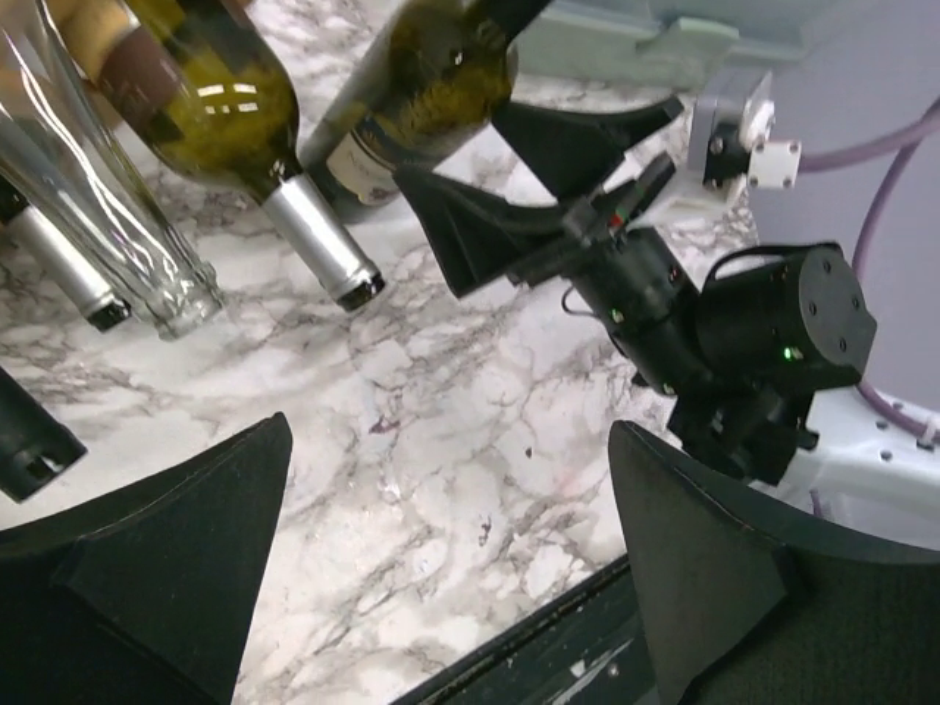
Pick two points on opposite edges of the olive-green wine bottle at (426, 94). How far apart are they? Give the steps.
Actual size: about 7.0 cm
Endpoints: (370, 48), (475, 134)
Apparent size = sqrt((475 - 370)^2 + (134 - 48)^2) = 136 px
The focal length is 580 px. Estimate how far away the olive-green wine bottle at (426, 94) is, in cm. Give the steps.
Distance from the camera = focal length * actual size / apparent size = 580 * 7.0 / 136 = 29.9 cm
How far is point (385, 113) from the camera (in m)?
0.31
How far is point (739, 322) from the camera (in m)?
0.28
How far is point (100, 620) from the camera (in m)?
0.07
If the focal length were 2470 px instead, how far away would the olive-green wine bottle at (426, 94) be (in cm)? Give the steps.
Distance from the camera = focal length * actual size / apparent size = 2470 * 7.0 / 136 = 127.1 cm
